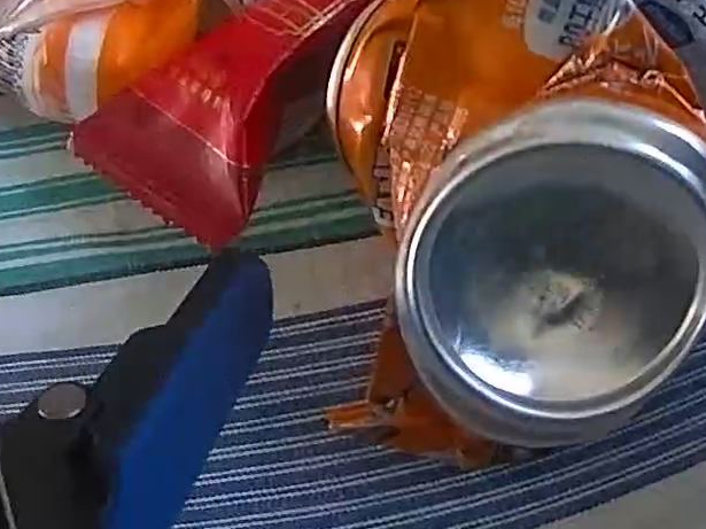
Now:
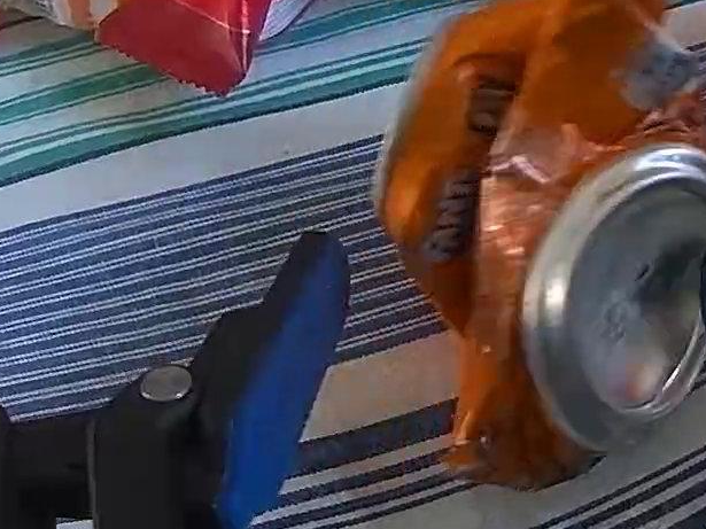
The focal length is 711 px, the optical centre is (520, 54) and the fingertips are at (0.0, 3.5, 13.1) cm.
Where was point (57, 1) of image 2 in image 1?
[30, 91]
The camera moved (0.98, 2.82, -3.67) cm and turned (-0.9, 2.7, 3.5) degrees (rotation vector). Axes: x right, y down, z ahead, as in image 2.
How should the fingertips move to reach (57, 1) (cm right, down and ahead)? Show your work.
In image 1: (30, 91)
Lens distortion: too large to triangulate
Depth ~ 16.9 cm
Right of the camera ~ -13.0 cm
Down from the camera ~ -1.5 cm
Offset = (right, down, depth) - fingertips = (-13.0, -1.5, 16.9) - (0.0, 3.5, 13.1) = (-13.0, -5.0, 3.8) cm
Is that point where the fingertips would close? no
